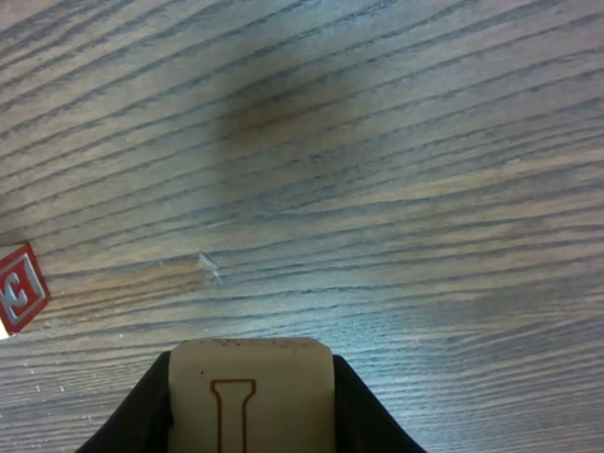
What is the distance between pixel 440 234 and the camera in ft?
0.559

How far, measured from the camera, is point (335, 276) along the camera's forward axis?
0.579 ft

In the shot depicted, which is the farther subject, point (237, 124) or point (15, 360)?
point (15, 360)

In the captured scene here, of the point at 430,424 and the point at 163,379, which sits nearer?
the point at 163,379

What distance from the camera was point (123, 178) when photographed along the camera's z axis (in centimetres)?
16.1

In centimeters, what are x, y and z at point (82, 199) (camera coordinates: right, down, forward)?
(-9.1, -1.1, 16.3)

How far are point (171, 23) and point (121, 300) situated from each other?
0.118 meters

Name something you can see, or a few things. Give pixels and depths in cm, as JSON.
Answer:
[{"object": "cube", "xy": [249, 405], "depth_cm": 8.0}]

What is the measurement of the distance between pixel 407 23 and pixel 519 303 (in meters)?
0.122

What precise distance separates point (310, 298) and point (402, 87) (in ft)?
0.301

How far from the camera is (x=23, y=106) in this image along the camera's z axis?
0.151 m

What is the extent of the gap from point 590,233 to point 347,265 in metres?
0.095

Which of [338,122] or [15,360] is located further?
[15,360]

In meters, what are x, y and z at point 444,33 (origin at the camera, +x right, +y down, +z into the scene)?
(0.049, -0.066, 0.145)

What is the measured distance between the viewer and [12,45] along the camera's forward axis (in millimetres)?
143

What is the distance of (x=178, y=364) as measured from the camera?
0.264ft

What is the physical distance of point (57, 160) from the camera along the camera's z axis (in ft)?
0.518

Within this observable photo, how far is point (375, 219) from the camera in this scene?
6.62 inches
